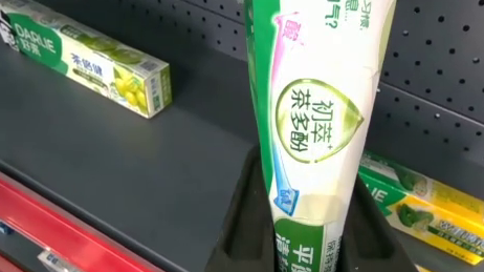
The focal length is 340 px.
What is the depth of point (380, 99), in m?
0.419
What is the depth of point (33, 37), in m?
0.390
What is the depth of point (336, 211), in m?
0.071
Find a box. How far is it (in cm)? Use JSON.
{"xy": [119, 71], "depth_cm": 35.0}
